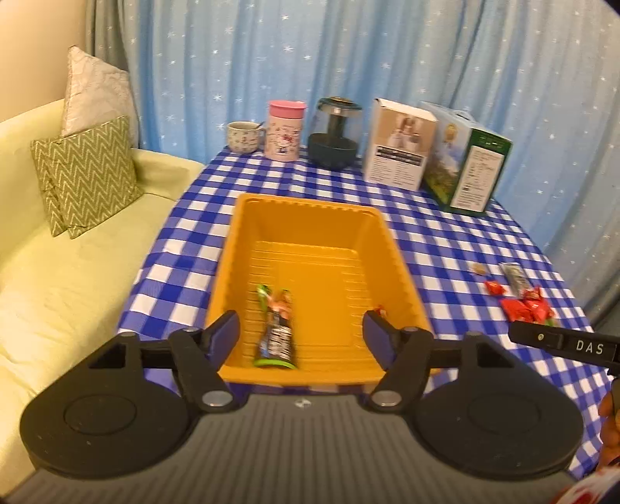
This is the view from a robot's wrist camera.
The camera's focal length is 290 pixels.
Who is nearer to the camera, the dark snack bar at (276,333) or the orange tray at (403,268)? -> dark snack bar
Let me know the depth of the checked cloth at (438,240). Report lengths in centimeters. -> 49.7
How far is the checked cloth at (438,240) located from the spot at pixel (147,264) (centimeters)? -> 49.0
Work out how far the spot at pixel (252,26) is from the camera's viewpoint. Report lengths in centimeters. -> 75.8
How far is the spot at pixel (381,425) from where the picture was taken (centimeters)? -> 5.0
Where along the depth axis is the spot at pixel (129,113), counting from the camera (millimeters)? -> 991
